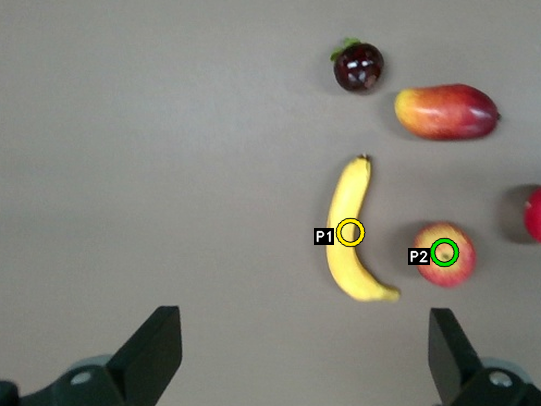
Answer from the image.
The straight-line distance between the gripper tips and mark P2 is 35.6 centimetres.
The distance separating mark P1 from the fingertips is 37.0 centimetres.
